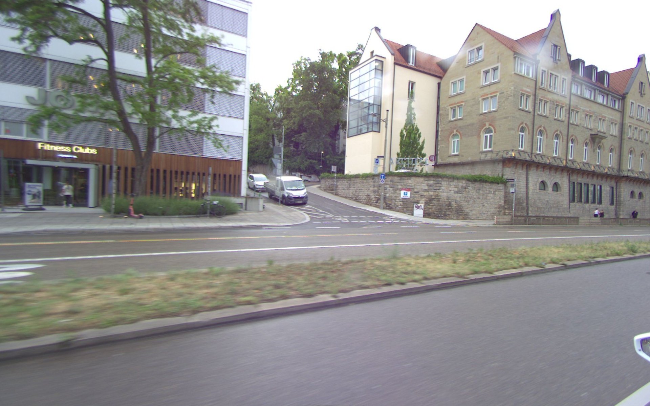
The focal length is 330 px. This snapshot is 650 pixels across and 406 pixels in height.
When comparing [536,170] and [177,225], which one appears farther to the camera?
[536,170]

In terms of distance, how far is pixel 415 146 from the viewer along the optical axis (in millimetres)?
34525

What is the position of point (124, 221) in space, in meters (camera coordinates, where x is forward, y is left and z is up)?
(15.18, 9.24, -0.71)

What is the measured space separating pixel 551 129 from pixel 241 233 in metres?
38.1

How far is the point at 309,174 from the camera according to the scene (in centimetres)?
5284

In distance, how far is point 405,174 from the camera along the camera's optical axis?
29.7 metres

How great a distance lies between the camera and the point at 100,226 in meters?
13.8

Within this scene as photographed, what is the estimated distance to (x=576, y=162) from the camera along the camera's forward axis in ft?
132

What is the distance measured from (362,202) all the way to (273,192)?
8397 mm

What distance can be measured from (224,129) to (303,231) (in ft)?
52.6

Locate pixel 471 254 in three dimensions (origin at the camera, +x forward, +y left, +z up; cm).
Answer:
(860, -370, -122)

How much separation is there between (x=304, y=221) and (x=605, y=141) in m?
45.4

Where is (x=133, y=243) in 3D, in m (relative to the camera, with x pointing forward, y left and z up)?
(9.86, 5.73, -1.08)

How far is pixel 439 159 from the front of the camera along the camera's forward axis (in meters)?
41.3

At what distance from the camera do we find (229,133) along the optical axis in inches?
1088

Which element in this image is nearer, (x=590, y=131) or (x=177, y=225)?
(x=177, y=225)

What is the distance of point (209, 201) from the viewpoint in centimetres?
2040

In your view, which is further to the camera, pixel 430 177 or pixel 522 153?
pixel 522 153

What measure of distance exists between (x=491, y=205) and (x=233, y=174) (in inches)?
972

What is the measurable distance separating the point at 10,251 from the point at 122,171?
17821mm

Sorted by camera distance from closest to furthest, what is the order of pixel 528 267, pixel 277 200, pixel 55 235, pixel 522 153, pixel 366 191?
pixel 528 267
pixel 55 235
pixel 277 200
pixel 366 191
pixel 522 153

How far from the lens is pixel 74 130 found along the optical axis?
22.7 m

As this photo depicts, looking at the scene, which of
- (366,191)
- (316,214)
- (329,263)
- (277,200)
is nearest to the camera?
(329,263)
